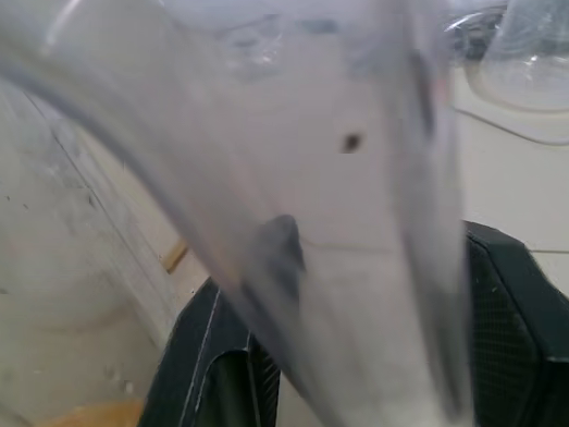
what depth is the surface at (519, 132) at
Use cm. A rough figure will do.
31 cm
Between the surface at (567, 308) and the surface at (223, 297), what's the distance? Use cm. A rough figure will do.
5 cm
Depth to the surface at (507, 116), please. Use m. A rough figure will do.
0.33 m
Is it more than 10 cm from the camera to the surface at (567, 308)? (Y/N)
N
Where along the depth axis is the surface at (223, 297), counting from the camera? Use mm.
70 mm
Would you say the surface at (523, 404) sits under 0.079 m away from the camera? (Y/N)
Y
